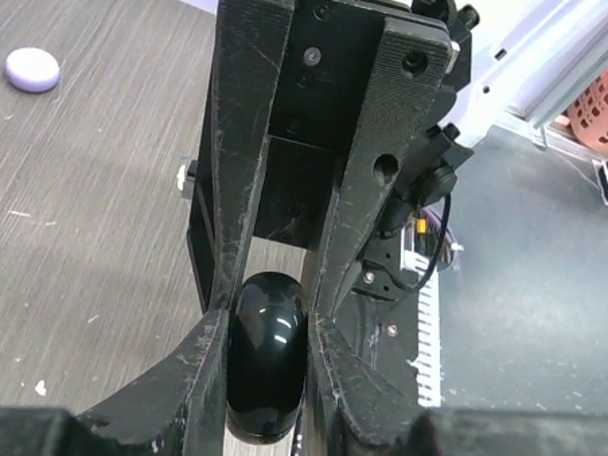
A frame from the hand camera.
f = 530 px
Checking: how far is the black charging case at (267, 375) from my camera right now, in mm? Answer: 128 mm
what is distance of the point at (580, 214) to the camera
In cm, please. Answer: 72.1 cm
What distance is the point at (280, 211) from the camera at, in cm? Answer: 21.4 cm
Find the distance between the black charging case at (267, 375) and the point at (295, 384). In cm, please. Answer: 0.9 cm
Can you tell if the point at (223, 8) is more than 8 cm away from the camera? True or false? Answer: True
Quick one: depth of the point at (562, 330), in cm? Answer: 58.0 cm
